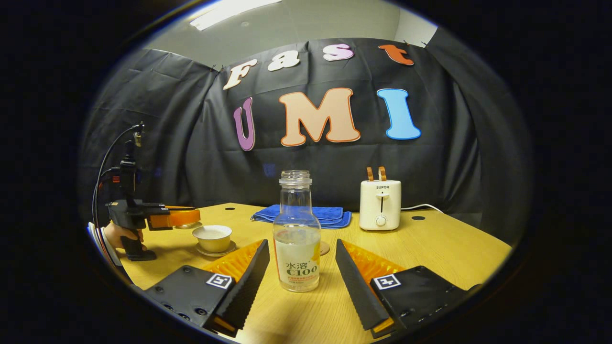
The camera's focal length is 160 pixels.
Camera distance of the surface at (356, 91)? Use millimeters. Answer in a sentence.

The surface at (356, 91) is at a depth of 607 mm.

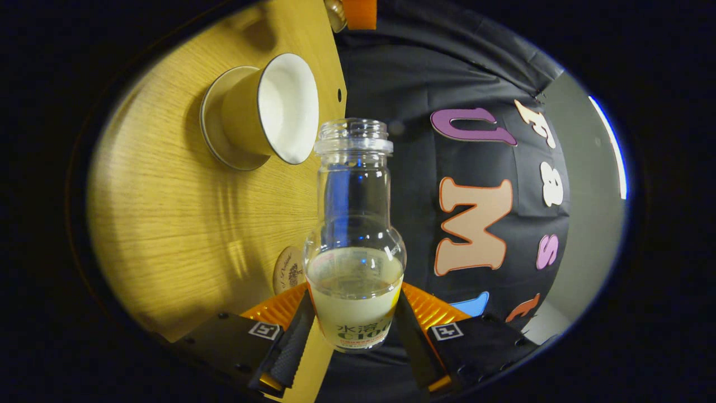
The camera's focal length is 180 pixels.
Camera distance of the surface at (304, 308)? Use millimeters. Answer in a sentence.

The surface at (304, 308) is at a depth of 94 mm.

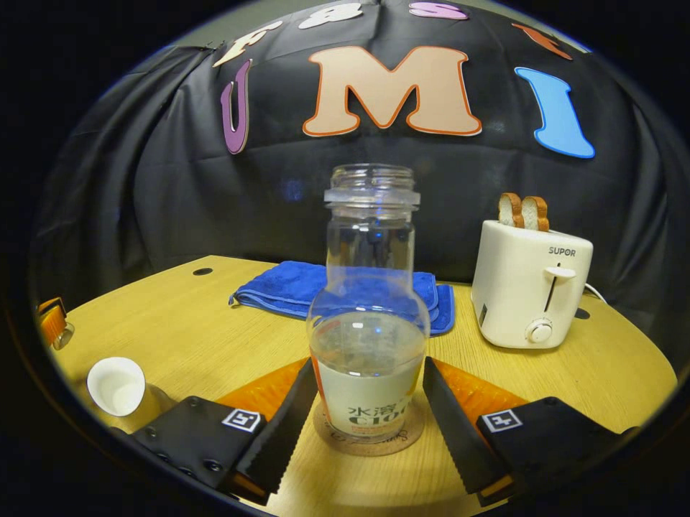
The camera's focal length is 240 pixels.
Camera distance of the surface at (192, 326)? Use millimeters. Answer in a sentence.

The surface at (192, 326) is at a depth of 284 mm.

